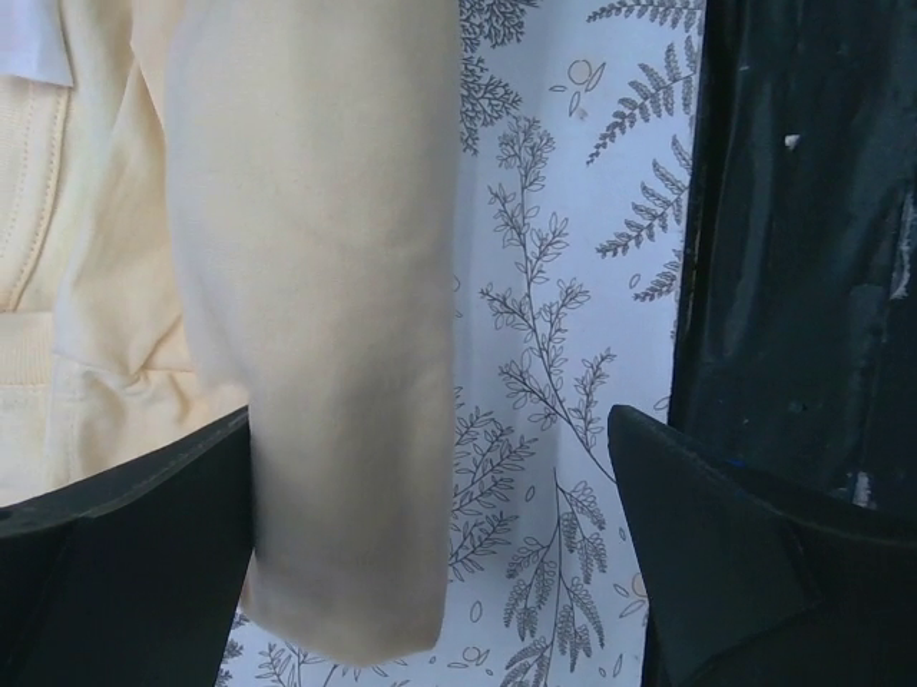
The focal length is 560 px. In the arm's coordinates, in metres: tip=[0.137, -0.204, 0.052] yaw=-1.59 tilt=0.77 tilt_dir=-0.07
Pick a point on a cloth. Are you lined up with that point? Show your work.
Cloth: pixel (239, 153)
Going straight down, the gripper lands at: (442, 416)
Gap right in the picture ≈ -0.044 m
Gap up in the picture ≈ 0.062 m
Picture right, in the arm's axes = (cos(yaw), sin(yaw)) = (cos(-1.59), sin(-1.59)) = (-0.019, -1.000)
Picture up, in the arm's axes = (-sin(yaw), cos(yaw)) = (1.000, -0.019)
Move = gap right × picture right + gap up × picture up = -0.044 × (-0.019, -1.000) + 0.062 × (1.000, -0.019) = (0.063, 0.043) m
Goal = tip + move = (0.137, -0.204) + (0.063, 0.043) = (0.200, -0.161) m
Distance to move = √(0.063² + 0.043²) = 0.076 m
Lined up (within 0.02 m)? 0.076 ≥ 0.02, so no
